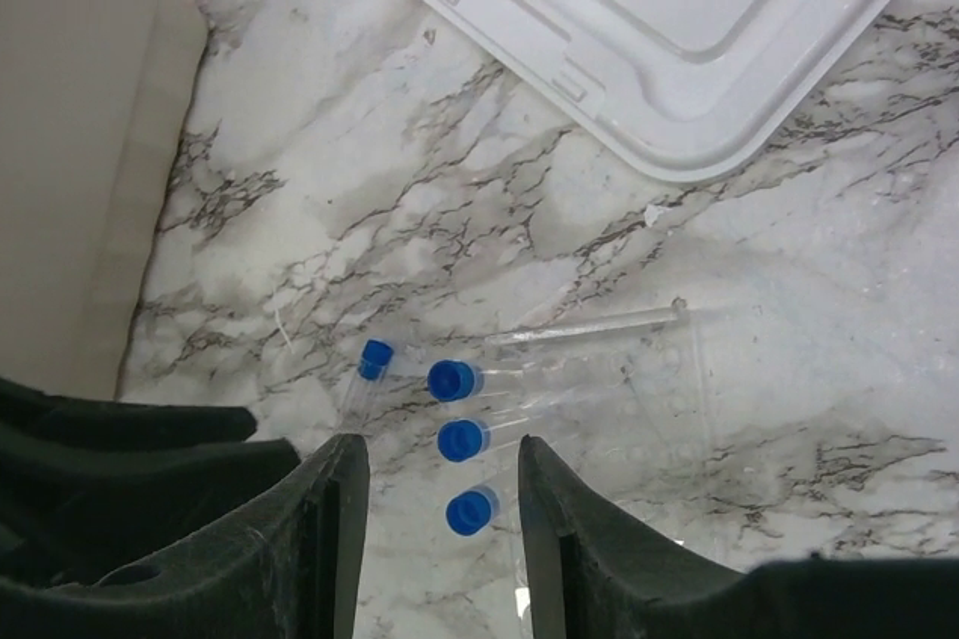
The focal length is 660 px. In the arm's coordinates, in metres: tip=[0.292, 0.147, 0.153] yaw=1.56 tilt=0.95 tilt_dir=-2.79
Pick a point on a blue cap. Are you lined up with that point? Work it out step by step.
Blue cap: pixel (462, 434)
Spot straight below the gripper: (601, 410)
Offset right in the picture ≈ -0.020 m
Offset up in the picture ≈ -0.002 m
Picture right, in the arm's axes = (cos(yaw), sin(yaw)) = (cos(1.56), sin(1.56)) = (0.011, 1.000)
Picture up, in the arm's axes = (-sin(yaw), cos(yaw)) = (-1.000, 0.011)
Move = offset right × picture right + offset up × picture up = -0.020 × (0.011, 1.000) + (-0.002) × (-1.000, 0.011) = (0.002, -0.020) m
Goal = tip + move = (0.292, 0.147) + (0.002, -0.020) = (0.294, 0.127) m
Length of the move = √(0.002² + (-0.020)²) = 0.02010 m
Lined up (within 0.02 m)? 0.02010 ≥ 0.02, so no
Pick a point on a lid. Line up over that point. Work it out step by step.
Lid: pixel (680, 76)
Spot straight below the gripper: (601, 410)
Offset right in the picture ≈ 0.036 m
Offset up in the picture ≈ 0.124 m
Picture right, in the arm's axes = (cos(yaw), sin(yaw)) = (cos(1.56), sin(1.56)) = (0.011, 1.000)
Picture up, in the arm's axes = (-sin(yaw), cos(yaw)) = (-1.000, 0.011)
Move = offset right × picture right + offset up × picture up = 0.036 × (0.011, 1.000) + 0.124 × (-1.000, 0.011) = (-0.124, 0.037) m
Goal = tip + move = (0.292, 0.147) + (-0.124, 0.037) = (0.168, 0.184) m
Length of the move = √((-0.124)² + 0.037²) = 0.129 m
Lined up to begin with (within 0.02 m)? 0.129 ≥ 0.02, so no
